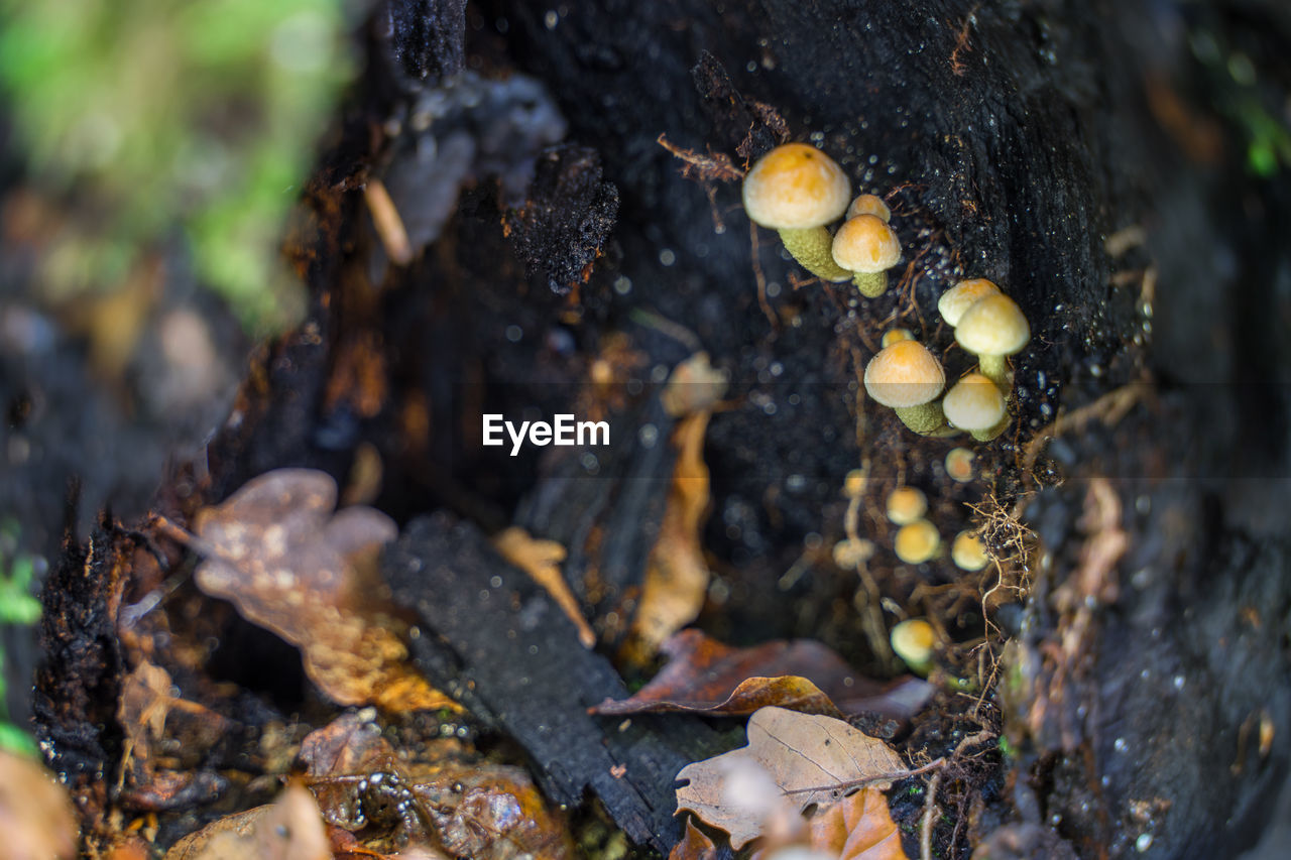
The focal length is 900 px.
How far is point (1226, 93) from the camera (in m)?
0.119
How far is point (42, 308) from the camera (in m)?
0.130
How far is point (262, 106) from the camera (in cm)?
13.2
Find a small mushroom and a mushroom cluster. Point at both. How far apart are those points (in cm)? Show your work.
Small mushroom: at (799, 203), depth ≈ 16.9 cm
Mushroom cluster: at (866, 262), depth ≈ 17.1 cm
Offset across the image ≈ 1.7 cm
Depth offset = 17.1 - 16.9 = 0.2 cm
Straight-line distance = √(offset across the image² + depth offset²) = √(1.7² + 0.2²) = 1.7 cm
